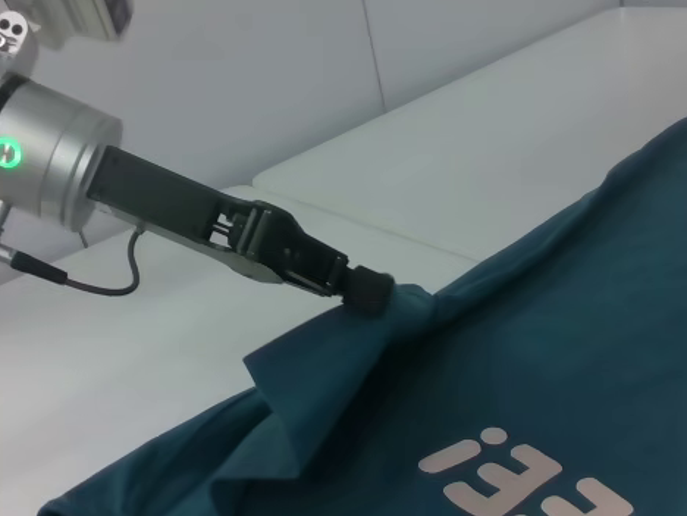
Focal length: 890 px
For the point at (x=143, y=252) versus the point at (x=629, y=259), the deeper object is the point at (x=143, y=252).
From where the picture was taken, the point at (x=364, y=181) is about 86.0 centimeters away.
The distance from the point at (x=580, y=422) to the point at (x=499, y=113) is 53.2 centimeters.
The camera sees the point at (x=499, y=113) at a depth of 94.5 centimeters.
Straight-line distance, the point at (x=417, y=59) to the point at (x=364, y=181): 27.3 centimeters.
